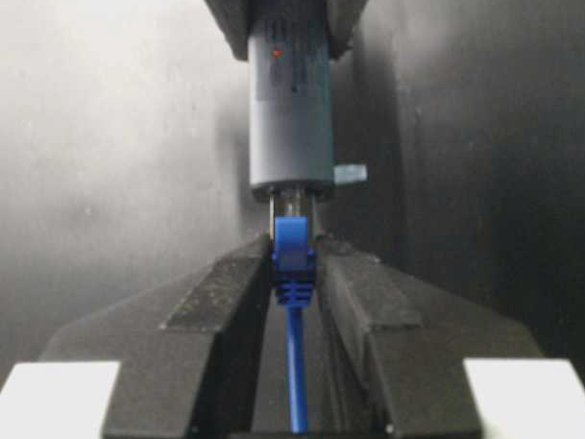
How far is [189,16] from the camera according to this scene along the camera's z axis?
0.819 ft

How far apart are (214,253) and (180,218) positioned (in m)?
0.019

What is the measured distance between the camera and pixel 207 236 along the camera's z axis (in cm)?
21.9

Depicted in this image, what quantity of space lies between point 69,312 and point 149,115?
0.257 feet

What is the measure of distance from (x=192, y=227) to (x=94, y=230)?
3.6 centimetres

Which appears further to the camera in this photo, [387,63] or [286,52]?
[387,63]

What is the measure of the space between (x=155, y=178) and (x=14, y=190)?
2.12 inches

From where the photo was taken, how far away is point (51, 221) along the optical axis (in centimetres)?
22.7

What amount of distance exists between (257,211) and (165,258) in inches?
1.43

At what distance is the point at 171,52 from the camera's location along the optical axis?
0.245 meters

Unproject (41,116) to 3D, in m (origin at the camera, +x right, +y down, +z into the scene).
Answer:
(-0.097, -0.040, 0.242)

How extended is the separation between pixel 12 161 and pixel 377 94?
139mm

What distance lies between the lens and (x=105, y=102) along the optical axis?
0.791 feet

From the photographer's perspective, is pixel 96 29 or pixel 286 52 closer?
pixel 286 52

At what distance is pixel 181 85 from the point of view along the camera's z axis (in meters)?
0.240

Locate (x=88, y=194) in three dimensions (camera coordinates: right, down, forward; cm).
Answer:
(-7.5, -0.9, 22.9)

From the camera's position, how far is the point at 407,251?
0.197m

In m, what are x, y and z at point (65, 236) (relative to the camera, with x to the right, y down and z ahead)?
(-0.082, 0.006, 0.224)

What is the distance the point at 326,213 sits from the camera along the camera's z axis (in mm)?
208

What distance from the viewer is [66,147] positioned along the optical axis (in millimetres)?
237
